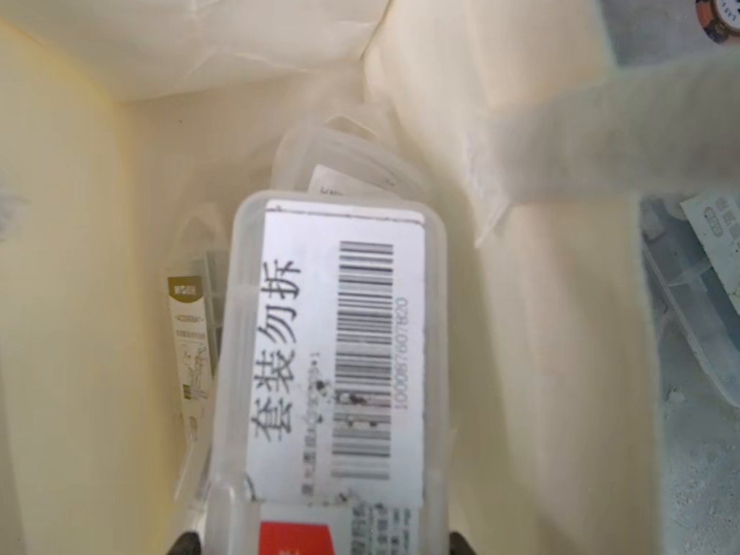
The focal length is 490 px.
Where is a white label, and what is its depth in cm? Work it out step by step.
Pixel: (334, 408)
Edges: (254, 351), (423, 355)
Size in pixels = sqrt((423 - 254)^2 + (355 - 351)^2) = 169 px
Actual size: about 2.7 cm
Depth = focal length * actual size / size in pixels = 490 * 2.7 / 169 = 7.8 cm
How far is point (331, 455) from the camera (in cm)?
7.5
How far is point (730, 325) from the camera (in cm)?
22.0
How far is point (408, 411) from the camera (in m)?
0.077
